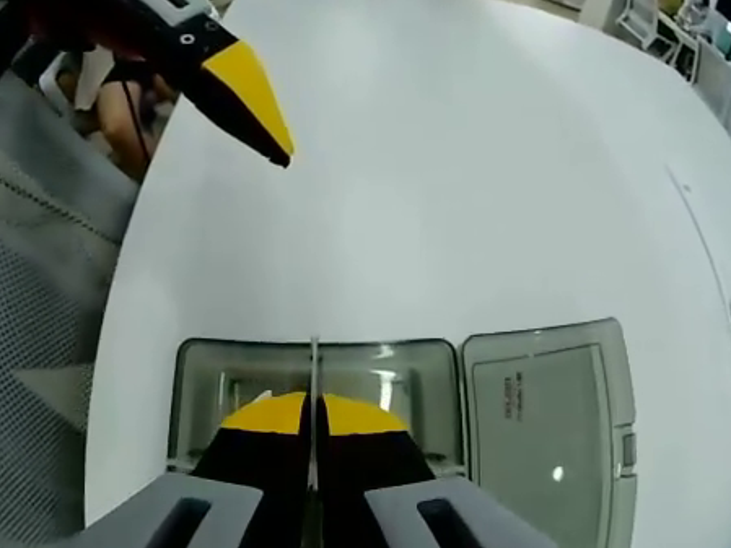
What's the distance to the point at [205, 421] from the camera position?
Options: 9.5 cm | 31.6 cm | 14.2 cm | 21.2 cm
14.2 cm
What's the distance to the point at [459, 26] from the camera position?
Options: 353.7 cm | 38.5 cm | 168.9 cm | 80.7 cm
38.5 cm
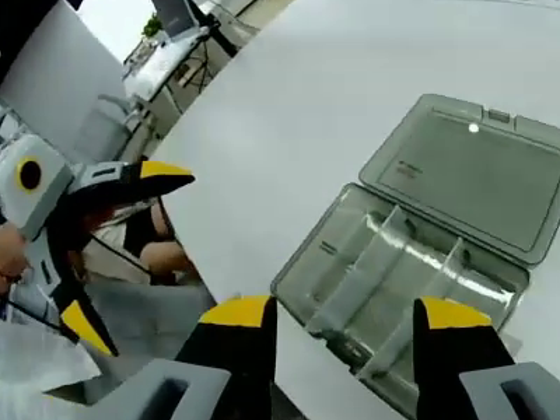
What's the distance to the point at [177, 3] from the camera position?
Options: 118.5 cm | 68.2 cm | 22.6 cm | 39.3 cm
68.2 cm
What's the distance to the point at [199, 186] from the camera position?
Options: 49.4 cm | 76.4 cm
49.4 cm
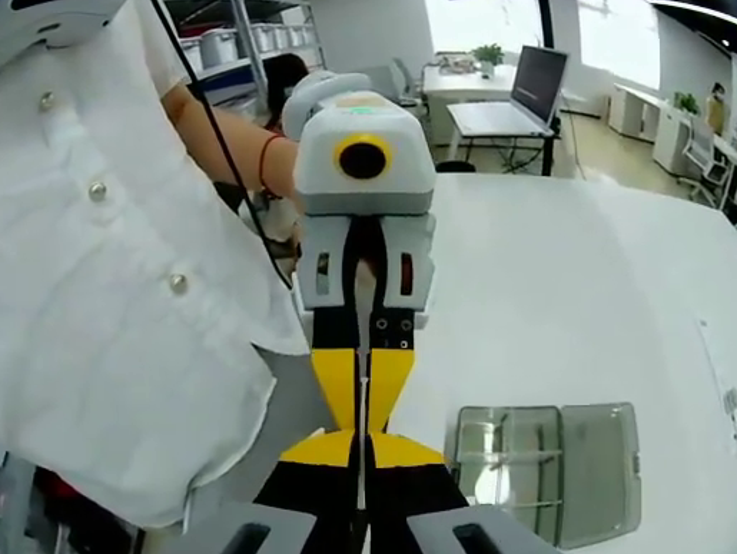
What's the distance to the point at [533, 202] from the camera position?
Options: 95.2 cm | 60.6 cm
60.6 cm
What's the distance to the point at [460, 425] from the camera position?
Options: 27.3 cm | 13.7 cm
27.3 cm
